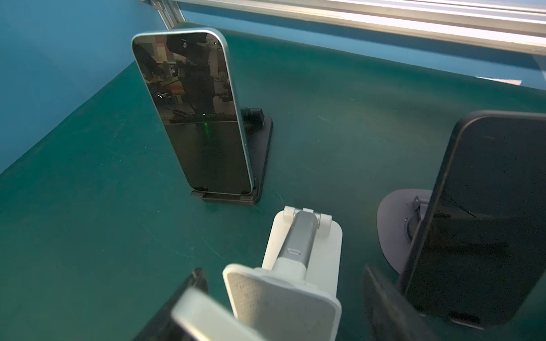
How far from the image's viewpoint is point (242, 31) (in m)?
0.433

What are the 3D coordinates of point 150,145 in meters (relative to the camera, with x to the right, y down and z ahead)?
(-0.167, -0.033, 0.319)

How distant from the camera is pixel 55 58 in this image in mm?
361

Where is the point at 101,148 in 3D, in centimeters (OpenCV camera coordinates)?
(-24.3, -3.1, 33.1)

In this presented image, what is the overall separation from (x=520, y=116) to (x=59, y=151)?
49.1cm

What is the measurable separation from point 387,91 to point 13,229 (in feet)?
1.609

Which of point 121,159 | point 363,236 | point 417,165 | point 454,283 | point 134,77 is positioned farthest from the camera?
point 134,77

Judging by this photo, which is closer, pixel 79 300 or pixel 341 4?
pixel 79 300

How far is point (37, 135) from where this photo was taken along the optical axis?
14.45 inches

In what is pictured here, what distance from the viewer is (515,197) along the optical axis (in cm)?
12.2

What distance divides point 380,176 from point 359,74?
157mm

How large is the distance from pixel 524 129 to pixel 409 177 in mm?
134

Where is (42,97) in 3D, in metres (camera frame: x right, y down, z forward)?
(-0.360, -0.109, 0.361)

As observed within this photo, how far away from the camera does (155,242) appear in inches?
9.89

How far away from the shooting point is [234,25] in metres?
0.435

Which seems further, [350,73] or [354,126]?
[350,73]

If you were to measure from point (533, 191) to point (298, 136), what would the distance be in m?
0.204

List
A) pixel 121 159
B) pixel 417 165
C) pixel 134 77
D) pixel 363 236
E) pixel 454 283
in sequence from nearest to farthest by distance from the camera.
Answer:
pixel 454 283 < pixel 363 236 < pixel 417 165 < pixel 121 159 < pixel 134 77

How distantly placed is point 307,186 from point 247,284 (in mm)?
147

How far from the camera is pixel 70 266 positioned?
255mm

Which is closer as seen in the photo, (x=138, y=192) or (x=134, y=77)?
(x=138, y=192)

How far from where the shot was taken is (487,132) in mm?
110

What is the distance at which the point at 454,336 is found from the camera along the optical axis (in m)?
0.176
